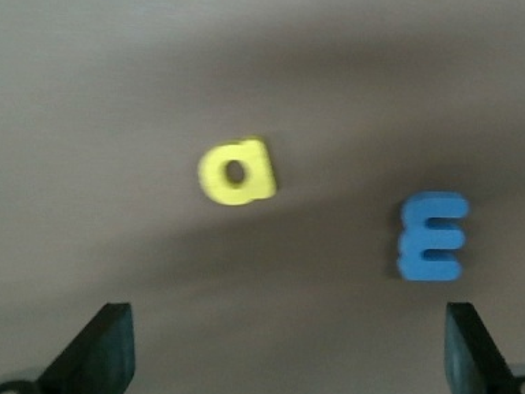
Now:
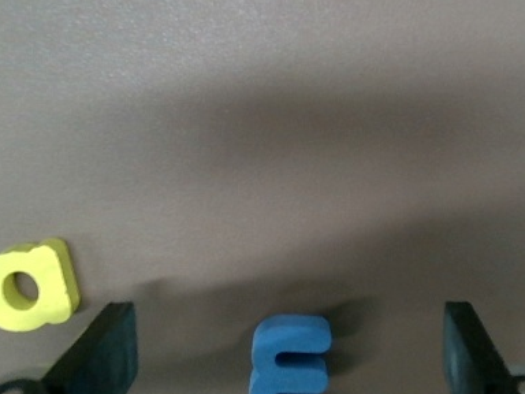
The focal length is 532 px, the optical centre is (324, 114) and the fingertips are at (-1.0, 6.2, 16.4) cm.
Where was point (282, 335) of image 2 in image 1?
[428, 205]
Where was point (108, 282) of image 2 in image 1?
[296, 168]
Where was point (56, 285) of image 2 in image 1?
[261, 170]
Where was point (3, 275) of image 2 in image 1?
[220, 162]
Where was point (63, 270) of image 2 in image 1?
[265, 158]
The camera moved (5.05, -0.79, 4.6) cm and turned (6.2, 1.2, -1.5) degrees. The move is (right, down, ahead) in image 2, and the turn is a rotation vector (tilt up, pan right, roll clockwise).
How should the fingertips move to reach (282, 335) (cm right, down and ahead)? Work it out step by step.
Same point in image 1: (428, 205)
Lens distortion: small
With the camera's turn undone = (428, 205) rotated by (-6.2, -1.2, 1.5) degrees = (416, 268)
Shift in x = 416 - 282 = 134 px
Pixels from centre = 416 - 324 = 92 px
Depth = (focal length * move right - pixels from centre * move ahead) / shift = (532 * 5.05 - 92 * 4.6) / 134 = (2686.6 - 423.2) / 134 = 2263.4 / 134 = 16.9 cm
Right of the camera = (x - centre x) * depth / focal length = (282 - 324) * 16.9 / 532 = -1.3 cm
Down from the camera = (y - centre y) * depth / focal length = (335 - 114) * 16.9 / 532 = 7.0 cm
Offset = (right, down, depth) - fingertips = (-1.3, 7.0, 16.9) - (-1.0, 6.2, 16.4) = (-0.3, 0.8, 0.5) cm
Between the fingers? yes
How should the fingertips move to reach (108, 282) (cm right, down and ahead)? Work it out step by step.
Same point in image 1: (296, 168)
Lens distortion: small
With the camera's turn undone = (296, 168) rotated by (-6.2, -1.2, 1.5) degrees = (282, 226)
Shift in x = 282 - 108 = 174 px
Pixels from centre = 282 - 324 = -42 px
Depth = (focal length * move right - pixels from centre * move ahead) / shift = (532 * 5.05 - (-42) * 4.6) / 174 = (2686.6 - (-193.2)) / 174 = 2879.8 / 174 = 16.6 cm
Right of the camera = (x - centre x) * depth / focal length = (108 - 324) * 16.6 / 532 = -6.7 cm
Down from the camera = (y - centre y) * depth / focal length = (282 - 114) * 16.6 / 532 = 5.2 cm
Offset = (right, down, depth) - fingertips = (-6.7, 5.2, 16.6) - (-1.0, 6.2, 16.4) = (-5.7, -1.0, 0.2) cm
Between the fingers? no
